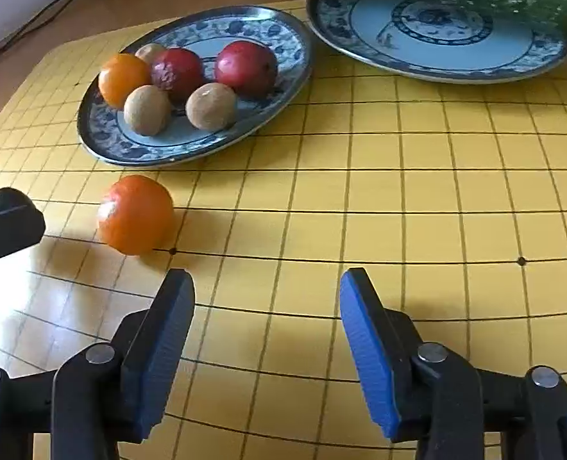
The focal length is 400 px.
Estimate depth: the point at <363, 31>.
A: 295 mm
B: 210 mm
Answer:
B
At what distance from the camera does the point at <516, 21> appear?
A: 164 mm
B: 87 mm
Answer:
A
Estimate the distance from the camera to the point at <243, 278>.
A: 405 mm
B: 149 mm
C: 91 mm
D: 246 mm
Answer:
B
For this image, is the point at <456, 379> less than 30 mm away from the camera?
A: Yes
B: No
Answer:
B
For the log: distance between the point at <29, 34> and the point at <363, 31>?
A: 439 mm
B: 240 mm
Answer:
A
